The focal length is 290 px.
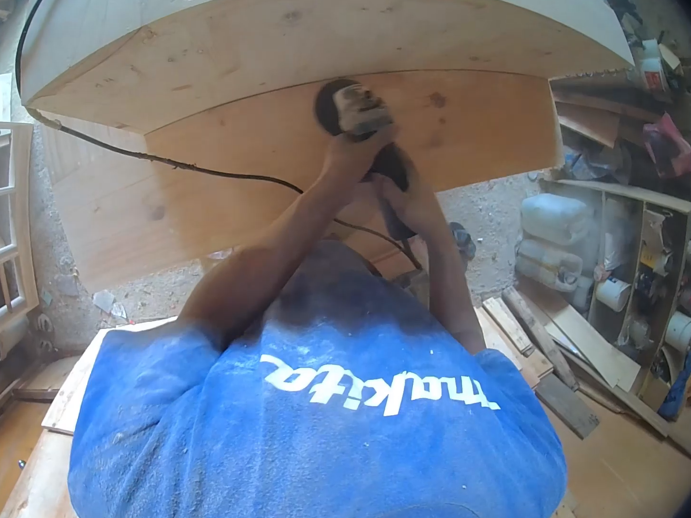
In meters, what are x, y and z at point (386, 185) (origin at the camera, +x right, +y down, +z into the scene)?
(0.060, -0.105, 0.409)

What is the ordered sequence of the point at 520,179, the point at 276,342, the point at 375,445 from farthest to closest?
the point at 520,179, the point at 276,342, the point at 375,445

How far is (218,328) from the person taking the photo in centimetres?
33.0

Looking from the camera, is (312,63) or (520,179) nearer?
(312,63)

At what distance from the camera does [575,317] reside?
4.815 ft

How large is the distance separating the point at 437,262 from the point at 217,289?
0.995 ft

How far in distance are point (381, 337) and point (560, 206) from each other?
5.327 ft

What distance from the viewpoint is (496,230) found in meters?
1.65

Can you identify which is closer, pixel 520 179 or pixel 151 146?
pixel 151 146

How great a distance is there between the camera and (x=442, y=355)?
0.31 metres

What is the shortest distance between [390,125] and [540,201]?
4.978 feet

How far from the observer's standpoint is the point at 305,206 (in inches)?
14.39

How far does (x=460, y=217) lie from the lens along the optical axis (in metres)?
1.55

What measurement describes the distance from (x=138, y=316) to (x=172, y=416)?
4.903 feet

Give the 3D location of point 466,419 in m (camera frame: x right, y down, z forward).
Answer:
(0.108, 0.135, 0.207)

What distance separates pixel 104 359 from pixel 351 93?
1.549 ft

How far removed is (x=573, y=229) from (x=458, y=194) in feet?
2.37

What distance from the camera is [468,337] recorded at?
1.303ft

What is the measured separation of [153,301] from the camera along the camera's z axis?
49.92 inches

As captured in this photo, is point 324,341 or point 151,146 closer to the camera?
point 324,341

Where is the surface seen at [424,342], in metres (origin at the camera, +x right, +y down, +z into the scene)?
(0.097, 0.099, 0.331)

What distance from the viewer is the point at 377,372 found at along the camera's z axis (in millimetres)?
256

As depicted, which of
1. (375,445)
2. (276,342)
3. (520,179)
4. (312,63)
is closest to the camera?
(375,445)
